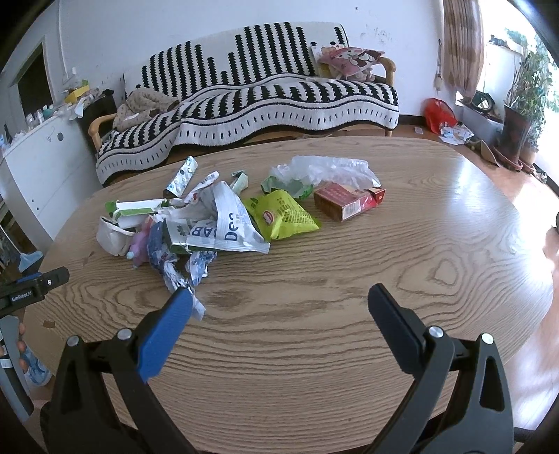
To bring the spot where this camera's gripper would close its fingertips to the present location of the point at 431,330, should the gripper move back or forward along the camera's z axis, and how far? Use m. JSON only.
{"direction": "back", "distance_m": 0.067}

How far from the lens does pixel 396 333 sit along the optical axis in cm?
7.4

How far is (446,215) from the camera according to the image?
0.850ft

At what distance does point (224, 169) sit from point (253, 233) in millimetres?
253

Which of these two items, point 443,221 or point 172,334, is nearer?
point 172,334

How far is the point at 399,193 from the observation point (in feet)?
1.00

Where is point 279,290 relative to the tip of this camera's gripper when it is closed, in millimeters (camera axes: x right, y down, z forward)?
(-3, 28, 90)

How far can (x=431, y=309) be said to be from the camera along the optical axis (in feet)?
0.57

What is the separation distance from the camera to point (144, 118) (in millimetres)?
870

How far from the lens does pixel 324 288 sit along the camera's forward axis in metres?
0.21

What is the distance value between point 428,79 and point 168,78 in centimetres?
224.2

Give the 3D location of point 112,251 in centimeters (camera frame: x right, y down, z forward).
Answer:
(-26.2, 3.5, 25.7)

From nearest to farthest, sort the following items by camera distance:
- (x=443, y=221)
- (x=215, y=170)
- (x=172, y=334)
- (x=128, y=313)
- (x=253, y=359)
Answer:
(x=172, y=334), (x=253, y=359), (x=128, y=313), (x=443, y=221), (x=215, y=170)

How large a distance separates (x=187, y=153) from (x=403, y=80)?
1.88 m

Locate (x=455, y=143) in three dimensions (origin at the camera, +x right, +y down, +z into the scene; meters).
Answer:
(1.649, -0.818, 1.401)

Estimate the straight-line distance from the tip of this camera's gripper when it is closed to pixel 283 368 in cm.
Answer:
9.3

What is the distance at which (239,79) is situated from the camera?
3.547 ft

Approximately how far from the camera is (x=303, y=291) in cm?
21.5

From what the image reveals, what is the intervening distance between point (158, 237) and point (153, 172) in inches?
13.96

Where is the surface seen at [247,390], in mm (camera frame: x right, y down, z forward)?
(-29, 143, 150)

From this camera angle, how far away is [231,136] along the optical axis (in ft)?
2.79

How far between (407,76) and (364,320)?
84.10 inches

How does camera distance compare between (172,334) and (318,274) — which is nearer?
(172,334)

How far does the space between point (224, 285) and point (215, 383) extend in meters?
0.11

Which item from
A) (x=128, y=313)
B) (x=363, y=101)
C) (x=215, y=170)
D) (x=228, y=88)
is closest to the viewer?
(x=128, y=313)

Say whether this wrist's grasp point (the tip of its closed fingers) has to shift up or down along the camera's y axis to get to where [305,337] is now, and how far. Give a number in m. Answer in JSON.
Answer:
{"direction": "down", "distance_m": 0.064}

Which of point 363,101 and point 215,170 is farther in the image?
point 363,101
